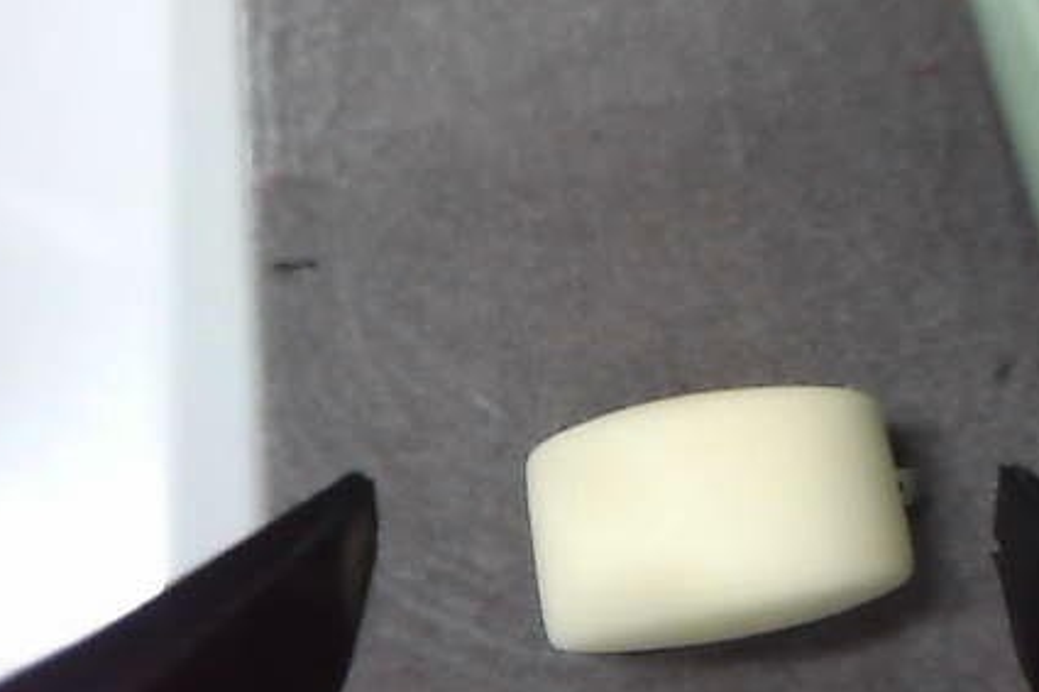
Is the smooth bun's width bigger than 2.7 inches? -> no
